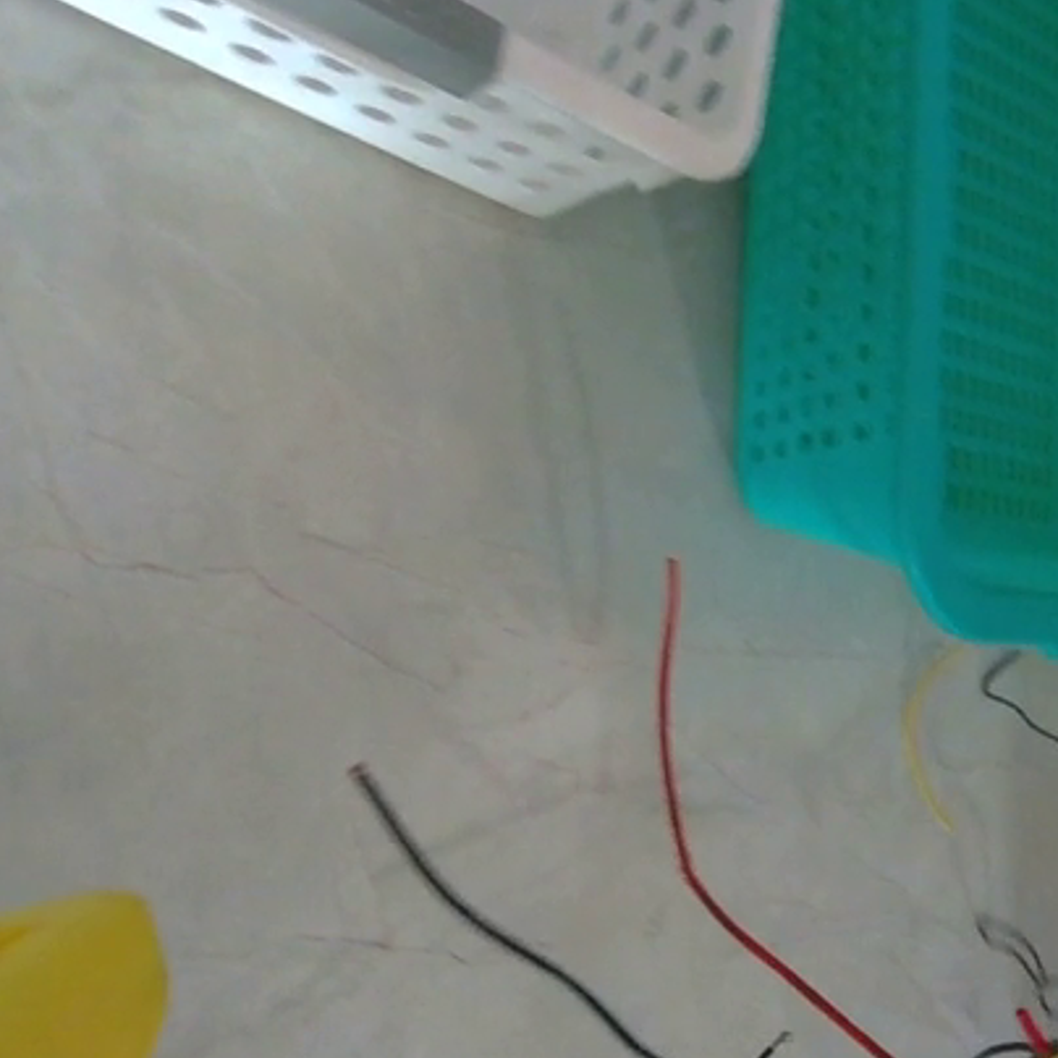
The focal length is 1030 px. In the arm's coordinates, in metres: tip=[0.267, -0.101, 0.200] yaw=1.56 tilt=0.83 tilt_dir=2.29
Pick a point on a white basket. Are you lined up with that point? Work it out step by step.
White basket: pixel (551, 64)
Where the gripper would land if lowered vertically: (169, 749)
Offset right in the picture ≈ 0.047 m
Offset up in the picture ≈ 0.139 m
Picture right, in the arm's axes = (cos(yaw), sin(yaw)) = (cos(1.56), sin(1.56)) = (0.011, 1.000)
Picture up, in the arm's axes = (-sin(yaw), cos(yaw)) = (-1.000, 0.011)
Move = offset right * picture right + offset up * picture up = 0.047 * (0.011, 1.000) + 0.139 * (-1.000, 0.011) = (-0.138, 0.049) m
Target = tip + move = (0.267, -0.101) + (-0.138, 0.049) = (0.129, -0.052) m
Length of the move = sqrt((-0.138)^2 + 0.049^2) = 0.146 m
Lined up (within 0.02 m)? 0.146 >= 0.02, so no
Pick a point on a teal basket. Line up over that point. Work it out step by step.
Teal basket: pixel (1051, 354)
Where the gripper would land if lowered vertically: (169, 749)
Offset right in the picture ≈ 0.345 m
Offset up in the picture ≈ 0.141 m
Picture right, in the arm's axes = (cos(yaw), sin(yaw)) = (cos(1.56), sin(1.56)) = (0.011, 1.000)
Picture up, in the arm's axes = (-sin(yaw), cos(yaw)) = (-1.000, 0.011)
Move = offset right * picture right + offset up * picture up = 0.345 * (0.011, 1.000) + 0.141 * (-1.000, 0.011) = (-0.137, 0.347) m
Target = tip + move = (0.267, -0.101) + (-0.137, 0.347) = (0.130, 0.246) m
Length of the move = sqrt((-0.137)^2 + 0.347^2) = 0.373 m
Lined up already (within 0.02 m)? 0.373 >= 0.02, so no
